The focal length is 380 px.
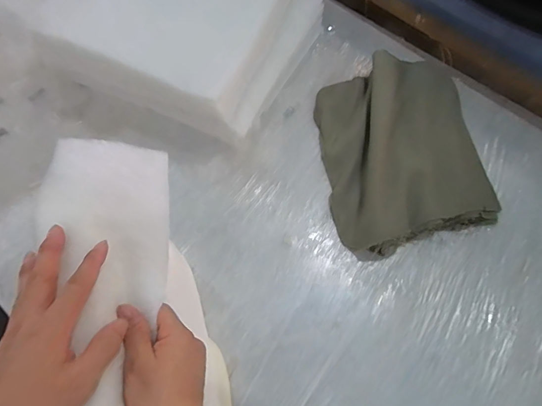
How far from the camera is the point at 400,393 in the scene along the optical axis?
69.3 centimetres

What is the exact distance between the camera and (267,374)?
0.703 meters

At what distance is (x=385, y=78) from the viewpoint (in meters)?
0.968

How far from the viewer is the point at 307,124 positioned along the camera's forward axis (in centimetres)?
95.8

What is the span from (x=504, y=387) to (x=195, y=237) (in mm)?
656

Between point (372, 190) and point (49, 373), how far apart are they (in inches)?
26.96

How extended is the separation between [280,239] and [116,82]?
0.549m

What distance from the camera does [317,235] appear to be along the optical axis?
821 millimetres

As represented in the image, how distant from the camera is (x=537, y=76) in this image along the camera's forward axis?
3.216ft

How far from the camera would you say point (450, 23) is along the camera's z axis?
103.3 cm

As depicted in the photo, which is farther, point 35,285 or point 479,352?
point 479,352

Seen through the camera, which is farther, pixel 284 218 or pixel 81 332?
pixel 284 218

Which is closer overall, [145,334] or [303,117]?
[145,334]

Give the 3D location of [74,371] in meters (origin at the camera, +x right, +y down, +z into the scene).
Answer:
(-0.159, 0.137, 0.306)

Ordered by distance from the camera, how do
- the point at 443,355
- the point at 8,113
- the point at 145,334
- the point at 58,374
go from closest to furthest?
the point at 58,374 → the point at 145,334 → the point at 443,355 → the point at 8,113

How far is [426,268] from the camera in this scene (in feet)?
2.621

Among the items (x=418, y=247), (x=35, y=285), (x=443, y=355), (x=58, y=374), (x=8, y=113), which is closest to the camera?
(x=58, y=374)

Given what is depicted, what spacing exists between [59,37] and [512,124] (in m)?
1.157

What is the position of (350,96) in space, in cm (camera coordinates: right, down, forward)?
(20.4, -27.3, 96.5)

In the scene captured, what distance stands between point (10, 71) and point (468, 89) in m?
1.239

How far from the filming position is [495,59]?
1.030 m

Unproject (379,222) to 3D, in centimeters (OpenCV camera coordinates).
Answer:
(22.7, 4.0, 79.0)

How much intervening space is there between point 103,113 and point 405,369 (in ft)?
2.863
